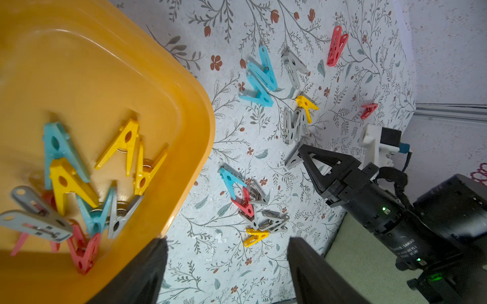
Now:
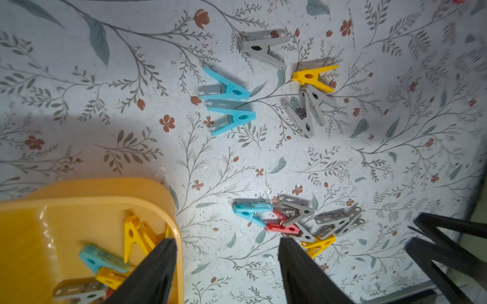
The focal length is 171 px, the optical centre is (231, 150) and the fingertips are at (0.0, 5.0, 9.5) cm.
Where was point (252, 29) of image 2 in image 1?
[293, 50]
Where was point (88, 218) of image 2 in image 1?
[82, 92]
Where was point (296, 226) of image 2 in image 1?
[253, 210]
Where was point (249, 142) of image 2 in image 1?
[255, 123]
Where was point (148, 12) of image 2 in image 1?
out of view
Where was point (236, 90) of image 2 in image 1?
[271, 78]
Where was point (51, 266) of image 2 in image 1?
out of view
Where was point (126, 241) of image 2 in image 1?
[117, 142]
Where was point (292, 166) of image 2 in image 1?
[269, 160]
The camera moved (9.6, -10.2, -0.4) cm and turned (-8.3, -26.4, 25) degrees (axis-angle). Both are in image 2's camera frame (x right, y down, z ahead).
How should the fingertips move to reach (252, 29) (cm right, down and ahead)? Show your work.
In image 1: (293, 50)
Lens distortion: small
With the camera's turn undone = (293, 50) rotated by (8.3, 26.4, -25) degrees = (337, -68)
Parallax in y = -68 - 29 = -97 px
Pixels from centre = -68 - 150 = -218 px
Depth = (focal length * move down - pixels from centre * move ahead) / parallax = (171 * (-10.2) - (-218) * (-0.4)) / (-97) = (-1744.2 - 87.2) / (-97) = -1831.4 / (-97) = 18.9 cm
Right of the camera ≈ 2.4 cm
Down from the camera ≈ -12.6 cm
Offset = (right, down, depth) - fingertips = (2.4, -12.6, 18.9) - (0.0, 5.0, 9.5) = (2.4, -17.6, 9.4) cm
Between the fingers? no
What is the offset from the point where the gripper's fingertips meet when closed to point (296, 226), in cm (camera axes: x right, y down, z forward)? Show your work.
In image 1: (253, 210)
Lens distortion: small
With the camera's turn undone = (253, 210) rotated by (8.3, 26.4, -25) degrees = (364, 157)
Parallax in y = 157 - 226 = -69 px
Pixels from centre = 157 - 150 = 7 px
Depth = (focal length * move down - pixels from centre * move ahead) / parallax = (171 * (-10.2) - 7 * (-0.4)) / (-69) = (-1744.2 - (-2.8)) / (-69) = -1741.4 / (-69) = 25.2 cm
Right of the camera ≈ 9.7 cm
Down from the camera ≈ 10.6 cm
Offset = (right, down, depth) - fingertips = (9.7, 10.6, 25.2) - (0.0, 5.0, 9.5) = (9.7, 5.6, 15.7) cm
Between the fingers? no
